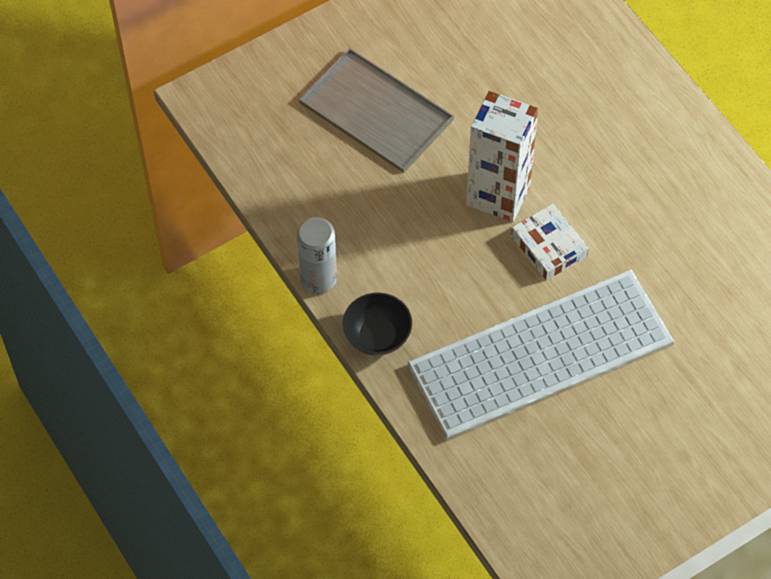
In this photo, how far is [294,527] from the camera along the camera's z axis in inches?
137.94

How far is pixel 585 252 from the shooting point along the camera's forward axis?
2.98 m

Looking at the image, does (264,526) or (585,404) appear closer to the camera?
(585,404)

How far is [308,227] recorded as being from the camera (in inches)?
112.73

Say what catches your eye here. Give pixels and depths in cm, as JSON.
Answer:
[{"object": "bowl", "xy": [377, 323], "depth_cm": 293.6}, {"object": "can", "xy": [316, 255], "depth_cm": 286.3}]

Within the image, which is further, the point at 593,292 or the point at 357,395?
the point at 357,395

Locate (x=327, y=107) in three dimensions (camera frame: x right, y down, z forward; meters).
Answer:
(-0.089, -0.278, 3.120)

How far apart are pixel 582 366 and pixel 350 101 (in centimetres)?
56.8

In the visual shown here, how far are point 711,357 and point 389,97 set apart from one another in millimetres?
639

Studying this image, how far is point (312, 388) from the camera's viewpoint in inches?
143.01

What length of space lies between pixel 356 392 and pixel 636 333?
834 mm

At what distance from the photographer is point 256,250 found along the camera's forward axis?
3.77 m

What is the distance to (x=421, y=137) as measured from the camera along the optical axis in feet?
10.15

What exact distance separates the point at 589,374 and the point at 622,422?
0.08 m

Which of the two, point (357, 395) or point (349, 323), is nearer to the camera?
point (349, 323)

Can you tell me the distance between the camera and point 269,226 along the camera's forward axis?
9.912ft

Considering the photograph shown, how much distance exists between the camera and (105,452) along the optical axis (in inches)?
115.34

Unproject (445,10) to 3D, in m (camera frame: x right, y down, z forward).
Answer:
(0.094, -0.438, 3.213)
